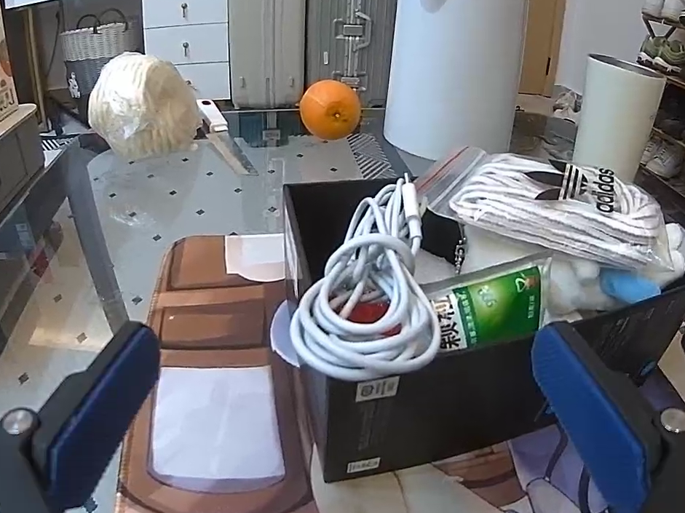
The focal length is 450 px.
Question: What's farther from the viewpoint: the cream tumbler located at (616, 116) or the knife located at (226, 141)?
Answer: My answer is the knife.

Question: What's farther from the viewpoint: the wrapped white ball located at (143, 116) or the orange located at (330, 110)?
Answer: My answer is the orange.

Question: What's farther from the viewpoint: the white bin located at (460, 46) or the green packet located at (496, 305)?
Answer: My answer is the white bin.

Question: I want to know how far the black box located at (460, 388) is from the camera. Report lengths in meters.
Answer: It's about 0.136 meters away.

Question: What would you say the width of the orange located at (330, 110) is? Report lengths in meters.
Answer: About 0.064 meters.

